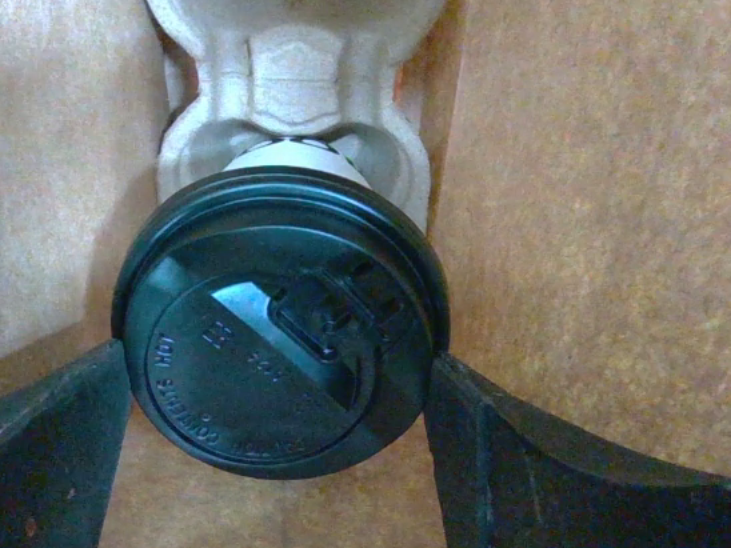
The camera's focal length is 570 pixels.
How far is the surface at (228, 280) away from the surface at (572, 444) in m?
0.076

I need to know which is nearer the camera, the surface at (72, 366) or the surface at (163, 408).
surface at (72, 366)

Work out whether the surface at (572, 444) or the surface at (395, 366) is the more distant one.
surface at (395, 366)

